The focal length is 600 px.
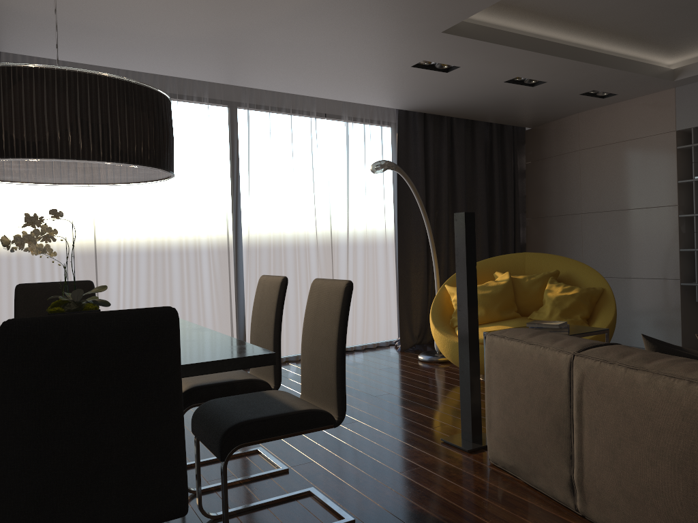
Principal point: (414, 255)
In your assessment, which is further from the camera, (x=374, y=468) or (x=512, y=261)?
(x=512, y=261)

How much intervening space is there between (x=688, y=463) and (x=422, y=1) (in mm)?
2770

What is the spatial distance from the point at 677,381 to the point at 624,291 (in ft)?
14.7

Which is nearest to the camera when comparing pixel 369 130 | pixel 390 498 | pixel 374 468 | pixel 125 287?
pixel 390 498

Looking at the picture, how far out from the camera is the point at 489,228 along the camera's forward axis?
7.25m

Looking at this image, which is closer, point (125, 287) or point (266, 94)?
point (125, 287)

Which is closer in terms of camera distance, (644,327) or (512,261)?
(512,261)

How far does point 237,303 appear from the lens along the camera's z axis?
5564 mm

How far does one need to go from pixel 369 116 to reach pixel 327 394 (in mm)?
4558

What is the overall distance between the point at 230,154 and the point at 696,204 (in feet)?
14.1

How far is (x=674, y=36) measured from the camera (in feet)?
15.6

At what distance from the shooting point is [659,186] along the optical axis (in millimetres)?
5783

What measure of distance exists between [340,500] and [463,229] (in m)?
1.49

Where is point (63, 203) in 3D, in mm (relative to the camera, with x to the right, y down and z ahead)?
(-2715, -404, 4626)

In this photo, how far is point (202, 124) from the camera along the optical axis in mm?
5316

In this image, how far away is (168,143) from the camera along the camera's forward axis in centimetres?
233

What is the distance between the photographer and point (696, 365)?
1.94 m

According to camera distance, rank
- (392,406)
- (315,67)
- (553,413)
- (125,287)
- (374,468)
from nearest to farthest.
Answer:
(553,413), (374,468), (392,406), (315,67), (125,287)

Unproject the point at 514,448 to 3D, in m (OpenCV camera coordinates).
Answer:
(0.44, 0.86, 2.67)

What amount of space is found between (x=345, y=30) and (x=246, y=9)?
2.17 feet

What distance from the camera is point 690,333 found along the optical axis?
18.8 ft

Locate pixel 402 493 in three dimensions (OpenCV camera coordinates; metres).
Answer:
(-0.06, 1.05, 2.66)

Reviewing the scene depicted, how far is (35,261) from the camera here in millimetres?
4523
